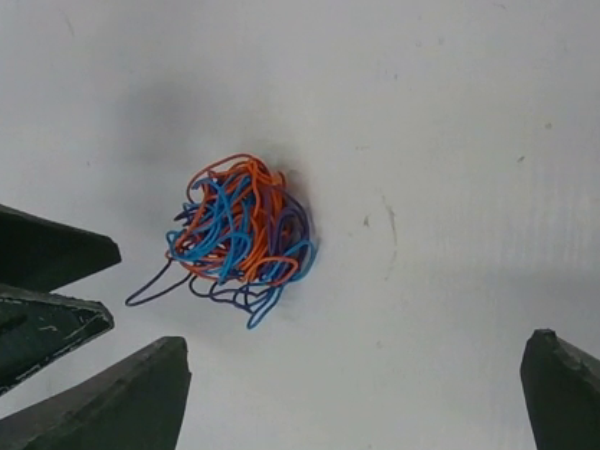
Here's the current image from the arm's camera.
What's the camera's distance to pixel column 186, row 92?
Answer:
42.2 centimetres.
Could you estimate how far pixel column 89, row 329 is from the camera?
Answer:
28.1 centimetres.
Of the two, pixel column 213, row 416 and pixel column 439, row 75, which is closest to the camera?
Answer:
Pixel column 439, row 75.
Give the depth of pixel column 205, row 163 relative to the camera.
Answer:
40.6 centimetres.
Work out whether pixel column 246, row 304 or pixel column 501, row 421 is the more distant one.
Answer:
Pixel column 246, row 304.
Can you measure pixel column 205, row 163 to pixel column 186, row 92?
Answer:
5.2 centimetres.
